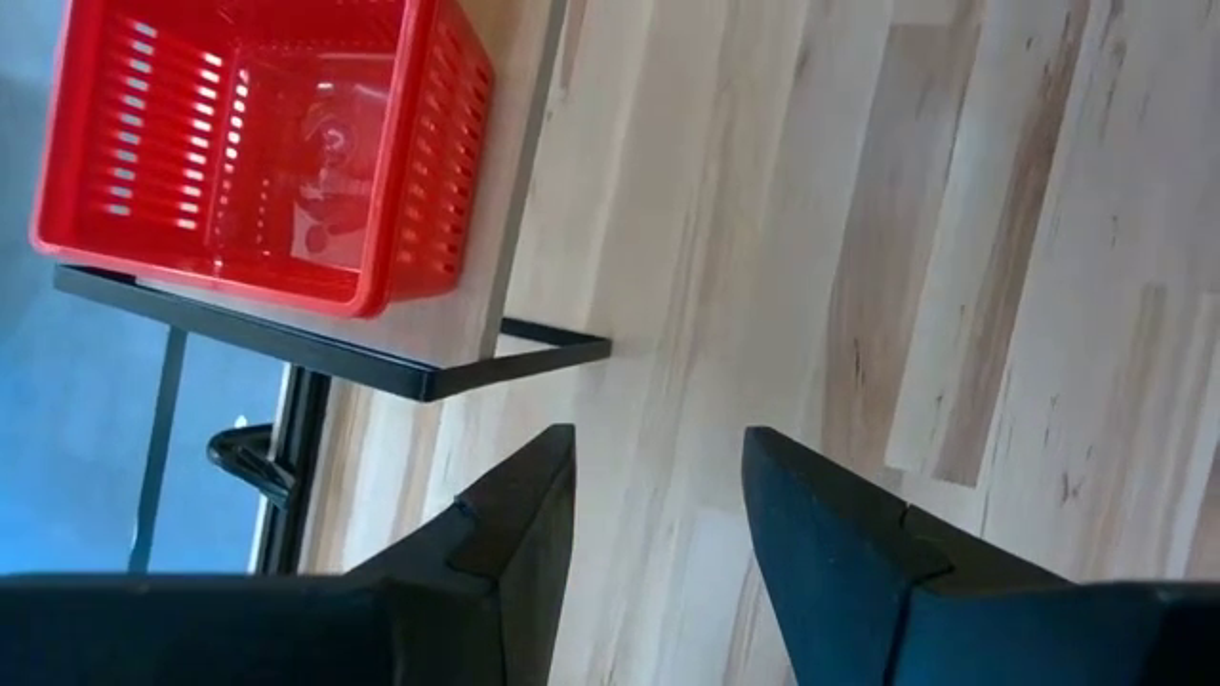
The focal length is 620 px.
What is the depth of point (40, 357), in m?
1.82
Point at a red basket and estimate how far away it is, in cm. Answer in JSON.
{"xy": [264, 149], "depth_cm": 26.7}
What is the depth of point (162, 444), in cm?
165.8
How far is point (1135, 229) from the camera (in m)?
0.29
